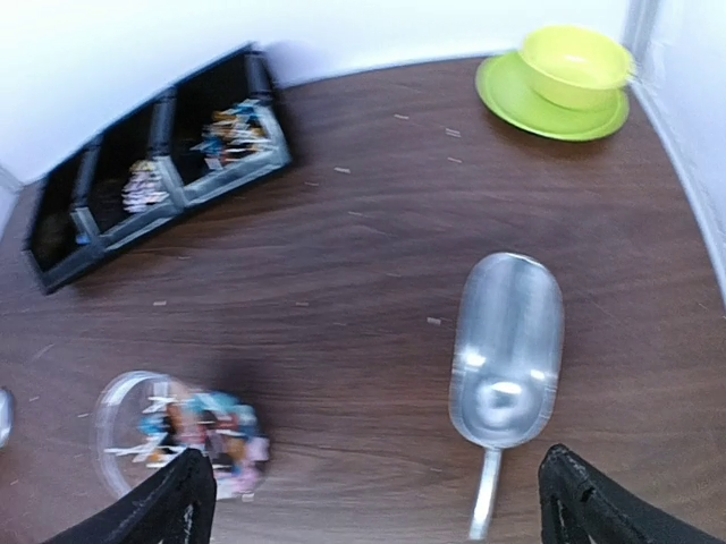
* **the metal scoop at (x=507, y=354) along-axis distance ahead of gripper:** 4 in
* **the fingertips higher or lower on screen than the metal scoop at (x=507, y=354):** lower
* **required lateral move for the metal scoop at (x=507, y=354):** right
